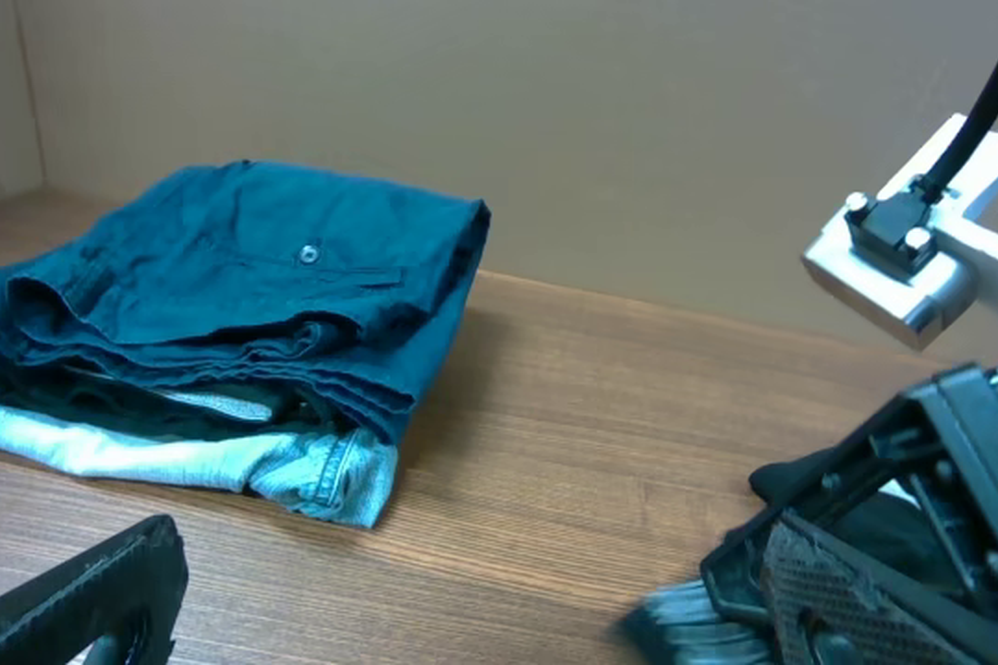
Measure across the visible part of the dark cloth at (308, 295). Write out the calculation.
Actual span ≈ 23.8 cm
Endpoints: (66, 245), (457, 326)
Span in pixels = √((457 - 66)² + (326 - 245)²) = 399 px
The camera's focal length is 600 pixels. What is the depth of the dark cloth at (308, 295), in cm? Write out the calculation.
Distance = focal length · actual span / span in pixels = 600 · 23.8 / 399 = 35.8 cm
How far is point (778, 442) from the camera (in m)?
0.433
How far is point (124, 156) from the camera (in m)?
0.627
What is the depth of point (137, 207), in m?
0.408
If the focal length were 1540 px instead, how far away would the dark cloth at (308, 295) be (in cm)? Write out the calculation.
Distance = focal length · actual span / span in pixels = 1540 · 23.8 / 399 = 91.9 cm
